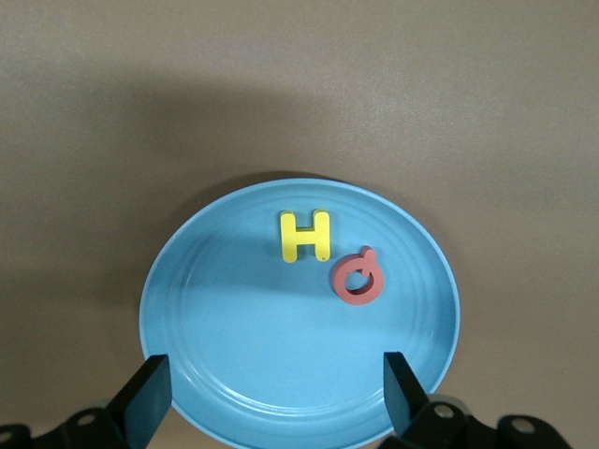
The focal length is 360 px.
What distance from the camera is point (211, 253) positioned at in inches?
8.84

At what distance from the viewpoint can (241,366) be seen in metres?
0.249

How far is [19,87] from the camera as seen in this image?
199 millimetres

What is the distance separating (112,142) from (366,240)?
6.38 inches

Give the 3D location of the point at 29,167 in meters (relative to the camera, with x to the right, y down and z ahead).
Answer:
(-0.160, -0.034, 0.212)

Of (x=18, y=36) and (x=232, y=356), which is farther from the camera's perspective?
(x=232, y=356)

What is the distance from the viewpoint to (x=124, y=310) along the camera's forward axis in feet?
0.789

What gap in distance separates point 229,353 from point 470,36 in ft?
0.804

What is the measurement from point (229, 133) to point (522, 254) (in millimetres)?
206

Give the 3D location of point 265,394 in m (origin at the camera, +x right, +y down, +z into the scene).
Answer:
(-0.026, 0.119, 0.255)

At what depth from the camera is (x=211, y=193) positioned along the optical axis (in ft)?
0.723

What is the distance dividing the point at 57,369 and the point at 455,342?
10.64 inches

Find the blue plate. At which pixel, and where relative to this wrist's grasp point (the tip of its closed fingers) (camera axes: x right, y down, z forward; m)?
(233, 309), offset (-0.034, -0.005, 0.074)

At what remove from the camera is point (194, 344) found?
24.0 cm

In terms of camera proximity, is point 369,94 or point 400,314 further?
point 400,314

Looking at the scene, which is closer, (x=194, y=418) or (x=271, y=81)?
(x=271, y=81)

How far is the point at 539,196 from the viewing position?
9.04 inches

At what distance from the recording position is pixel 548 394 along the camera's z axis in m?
0.274
